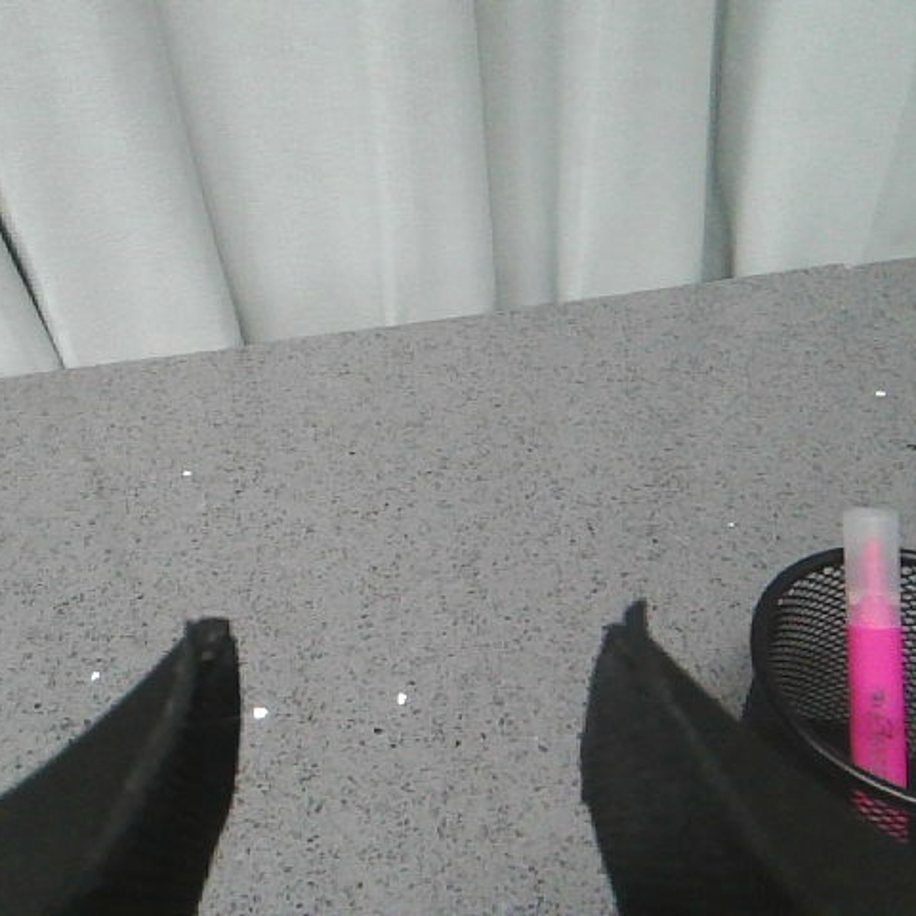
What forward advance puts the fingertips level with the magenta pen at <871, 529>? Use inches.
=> Close to 6.1 in.
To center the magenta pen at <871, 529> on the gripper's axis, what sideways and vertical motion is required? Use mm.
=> The gripper should go 138 mm right and 58 mm down.
